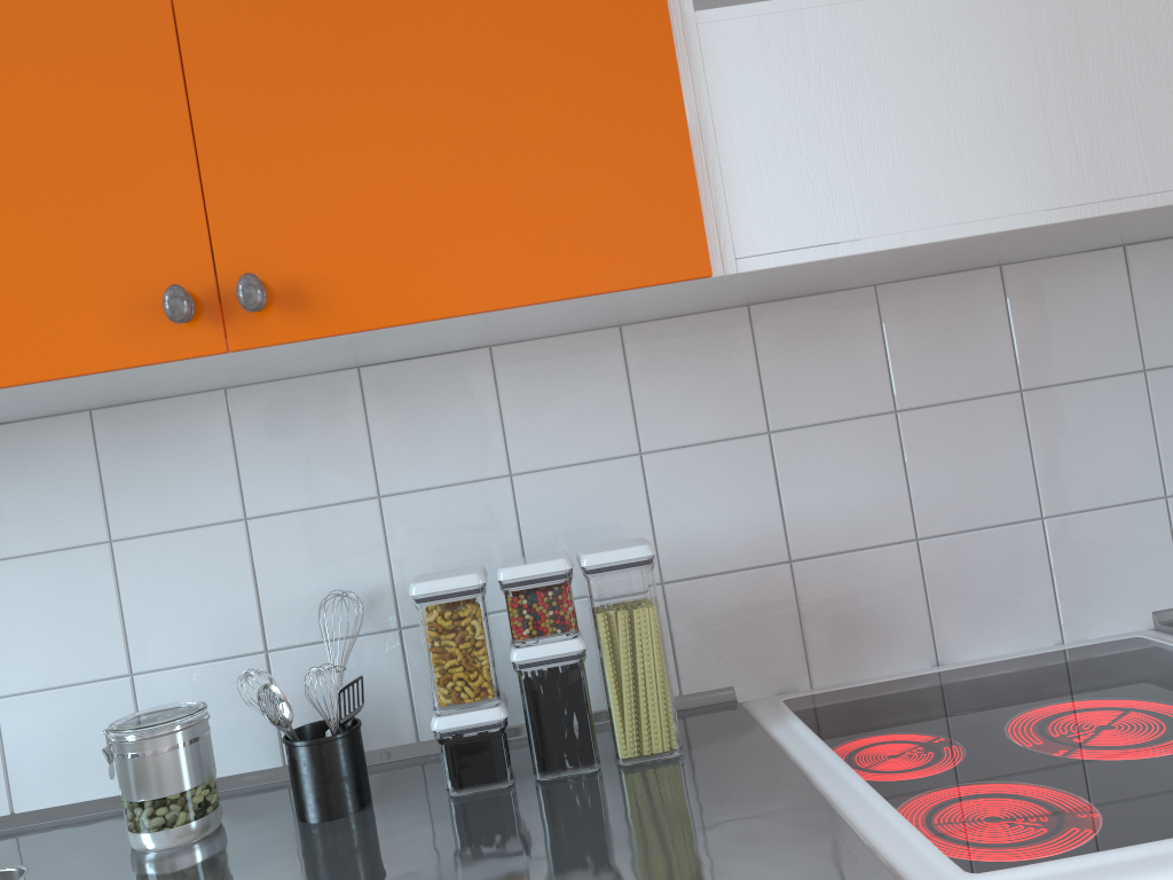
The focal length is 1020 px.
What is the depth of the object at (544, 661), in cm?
126.2
